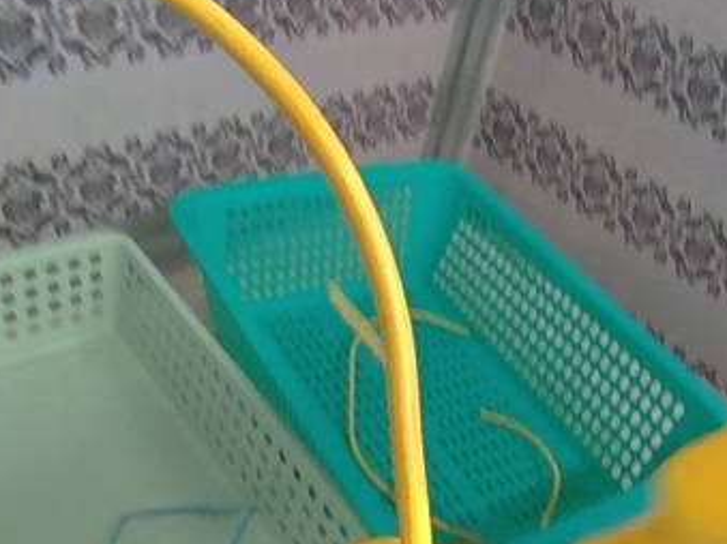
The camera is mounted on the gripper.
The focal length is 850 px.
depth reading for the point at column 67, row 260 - 57.7cm
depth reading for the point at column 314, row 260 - 68.5cm
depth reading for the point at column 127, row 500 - 51.5cm
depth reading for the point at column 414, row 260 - 73.9cm
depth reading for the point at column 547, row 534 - 41.8cm
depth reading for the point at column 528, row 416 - 63.2cm
